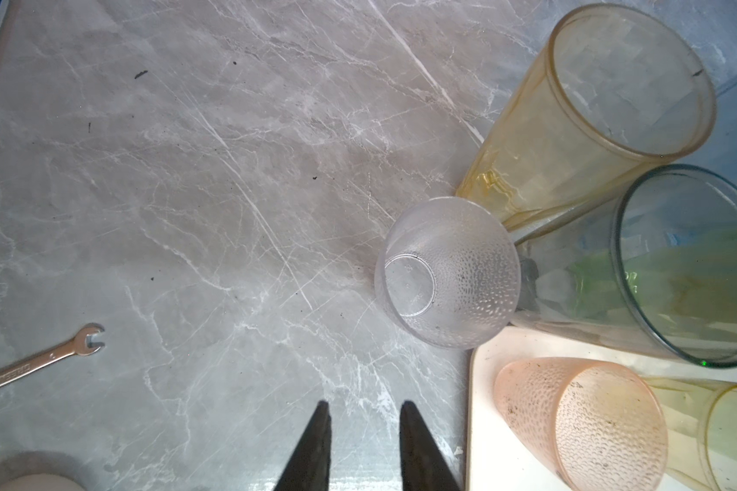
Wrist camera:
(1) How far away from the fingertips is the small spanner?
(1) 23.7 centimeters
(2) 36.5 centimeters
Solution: 1
